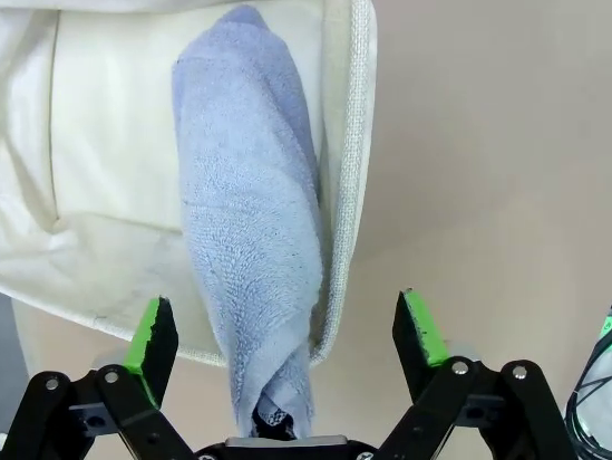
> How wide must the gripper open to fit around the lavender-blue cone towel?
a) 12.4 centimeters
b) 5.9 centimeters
b) 5.9 centimeters
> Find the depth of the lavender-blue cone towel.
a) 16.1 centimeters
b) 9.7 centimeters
a) 16.1 centimeters
